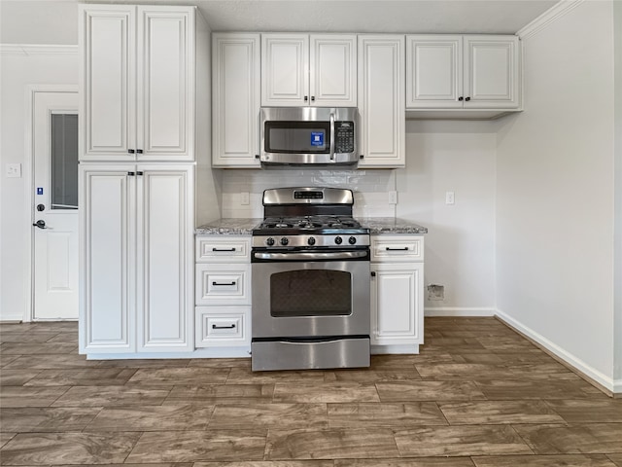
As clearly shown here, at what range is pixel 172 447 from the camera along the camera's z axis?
5.07 feet

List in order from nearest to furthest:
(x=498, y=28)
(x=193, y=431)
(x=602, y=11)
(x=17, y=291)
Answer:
(x=193, y=431) → (x=602, y=11) → (x=498, y=28) → (x=17, y=291)

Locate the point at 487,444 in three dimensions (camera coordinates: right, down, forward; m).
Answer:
(0.80, 0.95, 1.55)

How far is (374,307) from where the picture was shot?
94.3 inches

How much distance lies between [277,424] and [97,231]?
1710 millimetres

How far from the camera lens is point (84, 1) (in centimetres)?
229

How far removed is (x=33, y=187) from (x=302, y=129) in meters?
2.52

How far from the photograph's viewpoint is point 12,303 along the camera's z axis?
3.14m

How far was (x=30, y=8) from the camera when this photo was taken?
2422 mm

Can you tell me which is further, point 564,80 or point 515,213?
point 515,213

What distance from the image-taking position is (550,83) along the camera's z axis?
2.45 m

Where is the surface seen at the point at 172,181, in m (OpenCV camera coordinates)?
(-0.94, -0.35, 2.33)

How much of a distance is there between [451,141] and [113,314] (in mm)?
3121

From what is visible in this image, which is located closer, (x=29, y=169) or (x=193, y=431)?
(x=193, y=431)

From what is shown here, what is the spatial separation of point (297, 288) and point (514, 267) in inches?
76.7

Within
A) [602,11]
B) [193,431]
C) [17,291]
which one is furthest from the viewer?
[17,291]

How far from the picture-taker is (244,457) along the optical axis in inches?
58.4

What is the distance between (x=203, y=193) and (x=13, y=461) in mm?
1741

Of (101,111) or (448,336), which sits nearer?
(101,111)

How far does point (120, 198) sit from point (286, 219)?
1.20 metres

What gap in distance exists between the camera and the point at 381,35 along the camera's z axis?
8.81 feet

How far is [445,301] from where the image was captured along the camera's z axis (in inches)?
127

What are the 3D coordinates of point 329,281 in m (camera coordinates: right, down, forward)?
(0.13, 0.32, 2.28)
